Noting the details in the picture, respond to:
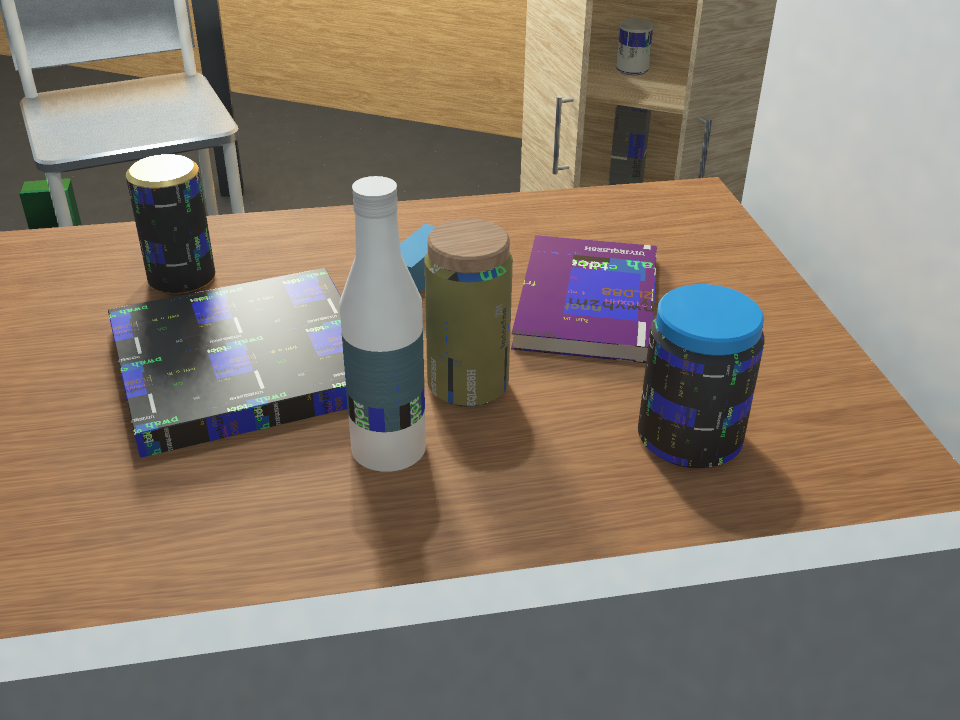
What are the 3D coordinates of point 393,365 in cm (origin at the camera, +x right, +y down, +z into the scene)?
(-6.3, 0.4, 75.3)

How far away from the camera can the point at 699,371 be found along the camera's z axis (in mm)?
758

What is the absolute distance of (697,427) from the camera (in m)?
0.787

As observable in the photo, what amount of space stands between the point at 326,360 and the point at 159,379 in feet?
0.454

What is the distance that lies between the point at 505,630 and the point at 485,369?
459 millimetres

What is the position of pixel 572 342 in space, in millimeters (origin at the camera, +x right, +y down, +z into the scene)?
(83, -16, 934)

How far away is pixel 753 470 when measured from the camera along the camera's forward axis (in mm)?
817

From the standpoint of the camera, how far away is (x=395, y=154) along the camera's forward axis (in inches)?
130.63

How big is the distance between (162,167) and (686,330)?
0.520m

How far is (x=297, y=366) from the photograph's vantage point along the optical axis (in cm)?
88.0

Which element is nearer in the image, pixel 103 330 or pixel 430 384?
pixel 430 384

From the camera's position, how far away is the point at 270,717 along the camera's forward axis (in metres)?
0.408

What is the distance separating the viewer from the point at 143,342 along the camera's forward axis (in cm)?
90.6

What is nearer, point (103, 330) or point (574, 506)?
point (574, 506)

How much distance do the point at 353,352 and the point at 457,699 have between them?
1.209ft

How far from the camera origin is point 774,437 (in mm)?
850

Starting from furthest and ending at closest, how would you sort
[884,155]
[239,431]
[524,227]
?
[524,227], [884,155], [239,431]
